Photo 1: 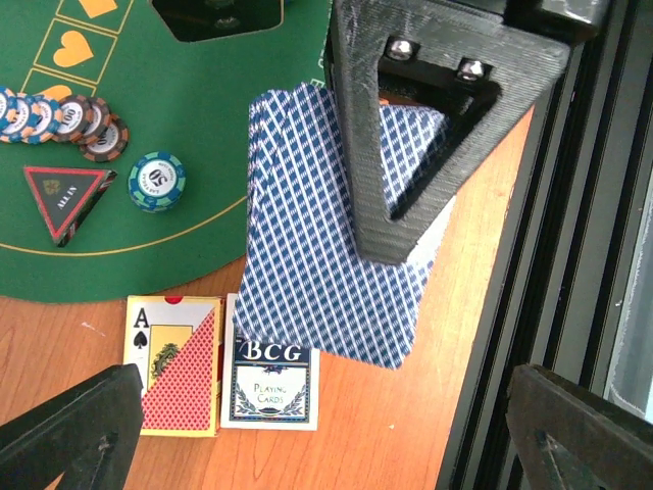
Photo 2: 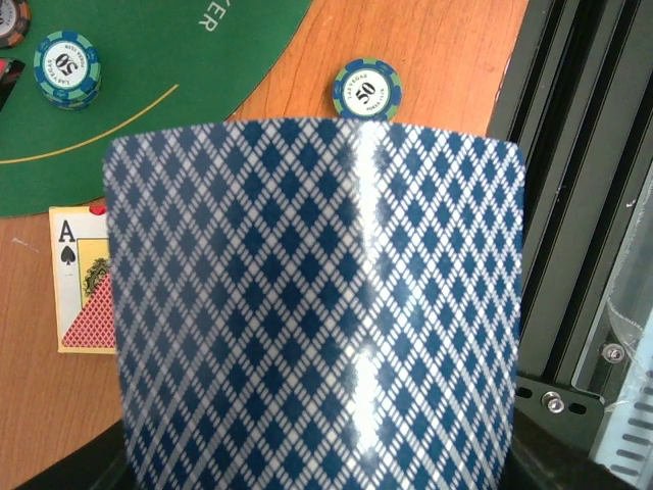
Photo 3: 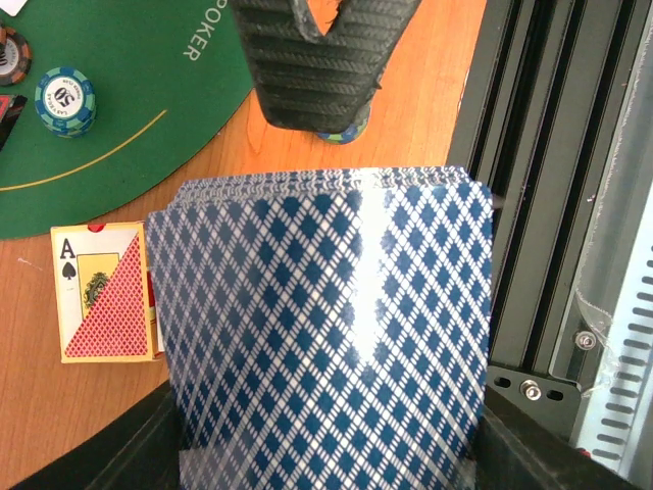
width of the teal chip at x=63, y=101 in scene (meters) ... 0.042
